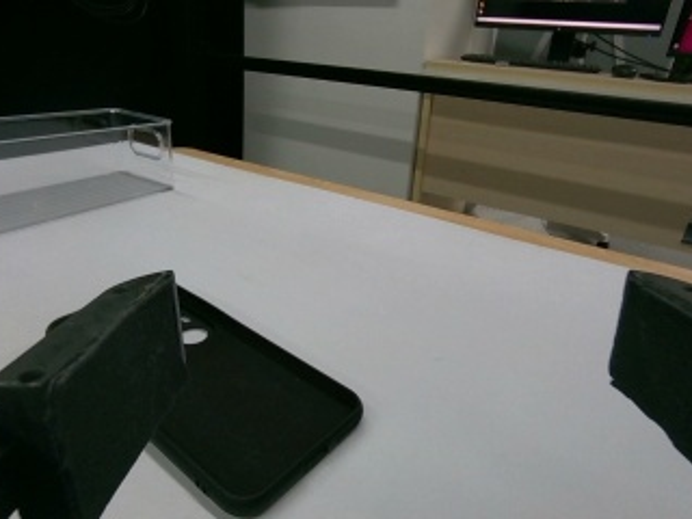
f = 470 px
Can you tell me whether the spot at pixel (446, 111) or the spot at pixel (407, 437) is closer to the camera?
spot at pixel (407, 437)
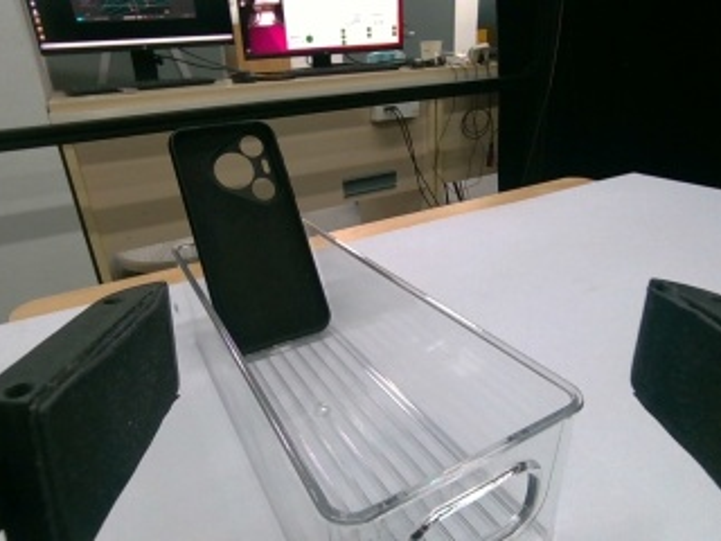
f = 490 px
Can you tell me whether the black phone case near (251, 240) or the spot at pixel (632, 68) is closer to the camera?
black phone case near (251, 240)
